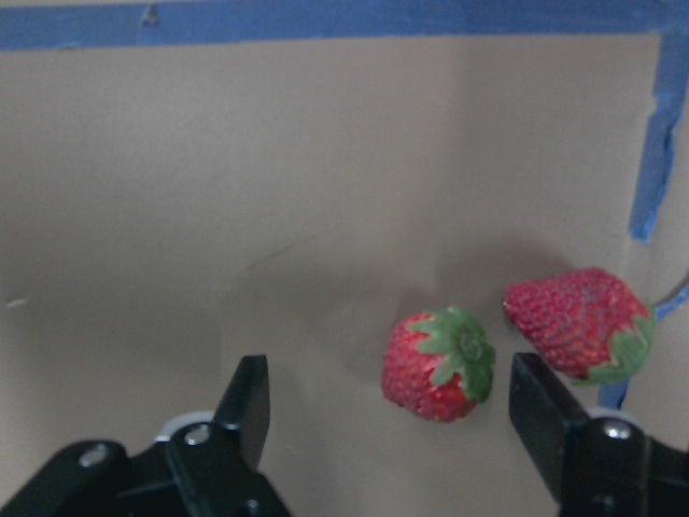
the strawberry located at [438, 355] width across:
30mm
